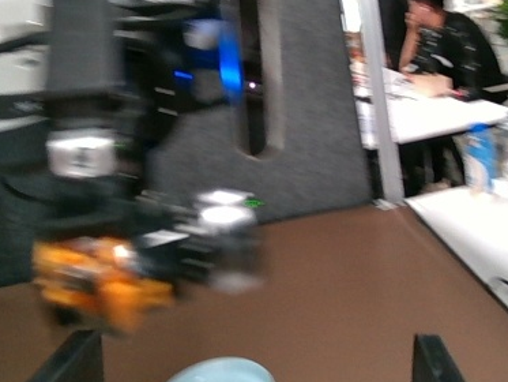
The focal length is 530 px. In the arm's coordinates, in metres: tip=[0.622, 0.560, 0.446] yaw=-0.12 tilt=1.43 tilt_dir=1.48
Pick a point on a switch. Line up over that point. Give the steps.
Switch: at (105, 280)
Going straight down, the gripper lands: below the picture
Offset right in the picture ≈ -0.054 m
Offset up in the picture ≈ 0.023 m
Picture right, in the arm's axes = (cos(yaw), sin(yaw)) = (cos(-0.12), sin(-0.12)) = (0.993, -0.120)
Picture up, in the arm's axes = (-sin(yaw), cos(yaw)) = (0.120, 0.993)
Move = offset right · picture right + offset up · picture up = -0.054 · (0.993, -0.120) + 0.023 · (0.120, 0.993) = (-0.051, 0.029) m
New position = tip + move = (0.622, 0.560) + (-0.051, 0.029) = (0.571, 0.589) m
Distance to move = √((-0.051)² + 0.029²) = 0.059 m
Lined up to begin with (within 0.02 m)? 0.059 ≥ 0.02, so no
